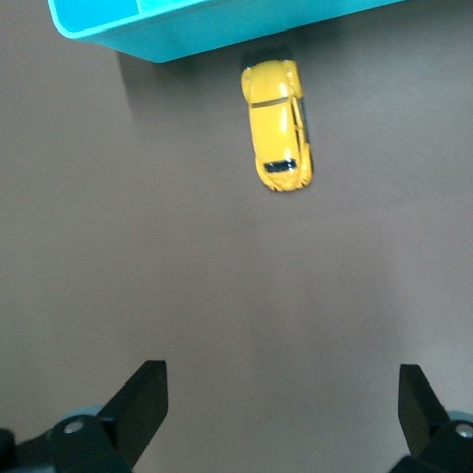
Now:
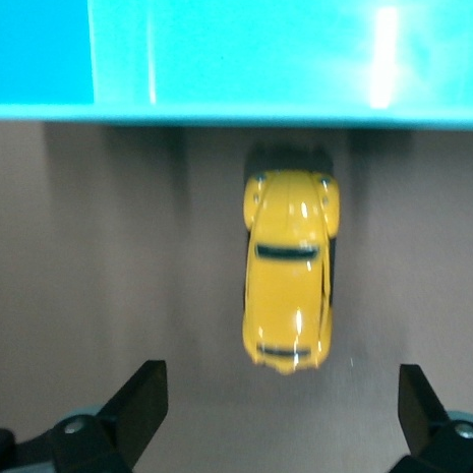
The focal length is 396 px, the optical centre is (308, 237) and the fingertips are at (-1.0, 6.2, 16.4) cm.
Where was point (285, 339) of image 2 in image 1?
[277, 156]
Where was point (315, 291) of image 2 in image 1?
[290, 120]
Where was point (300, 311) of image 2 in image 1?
[283, 137]
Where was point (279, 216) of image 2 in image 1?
[261, 84]
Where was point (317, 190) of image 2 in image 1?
[282, 67]
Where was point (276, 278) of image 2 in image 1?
[265, 117]
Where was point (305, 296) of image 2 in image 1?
[284, 124]
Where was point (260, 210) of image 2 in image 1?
[251, 84]
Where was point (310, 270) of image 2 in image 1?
[284, 108]
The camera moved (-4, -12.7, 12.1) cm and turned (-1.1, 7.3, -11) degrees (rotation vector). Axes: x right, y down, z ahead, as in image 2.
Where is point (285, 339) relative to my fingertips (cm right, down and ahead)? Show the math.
In image 1: (277, 156)
Lens distortion: small
With the camera's turn undone = (277, 156) rotated by (1.1, -7.3, 11) degrees = (243, 137)
Disparity in y = 137 - 339 = -202 px
Pixels from centre = 137 - 237 = -100 px
Depth = (focal length · move down - pixels from centre · move ahead) / disparity = (396 · (-12.7) - (-100) · 12.1) / (-202) = (-5029.2 - (-1210)) / (-202) = -3819.2 / (-202) = 18.9 cm
Right of the camera = (x - centre x) · depth / focal length = (285 - 308) · 18.9 / 396 = -1.1 cm
Down from the camera = (y - centre y) · depth / focal length = (339 - 237) · 18.9 / 396 = 4.9 cm
Offset = (right, down, depth) - fingertips = (-1.1, 4.9, 18.9) - (-1.0, 6.2, 16.4) = (-0.1, -1.3, 2.5) cm
Is that point where the fingertips would close? no
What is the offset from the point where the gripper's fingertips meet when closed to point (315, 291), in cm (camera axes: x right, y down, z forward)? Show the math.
In image 1: (290, 120)
Lens distortion: small
With the camera's turn undone = (290, 120) rotated by (1.1, -7.3, 11) degrees = (263, 104)
Disparity in y = 104 - 291 = -187 px
Pixels from centre = 104 - 237 = -133 px
Depth = (focal length · move down - pixels from centre · move ahead) / disparity = (396 · (-12.7) - (-133) · 12.1) / (-187) = (-5029.2 - (-1609.3)) / (-187) = -3419.9 / (-187) = 18.3 cm
Right of the camera = (x - centre x) · depth / focal length = (315 - 308) · 18.3 / 396 = 0.3 cm
Down from the camera = (y - centre y) · depth / focal length = (291 - 237) · 18.3 / 396 = 2.5 cm
Offset = (right, down, depth) - fingertips = (0.3, 2.5, 18.3) - (-1.0, 6.2, 16.4) = (1.3, -3.7, 1.9) cm
Is that point where the fingertips would close? no
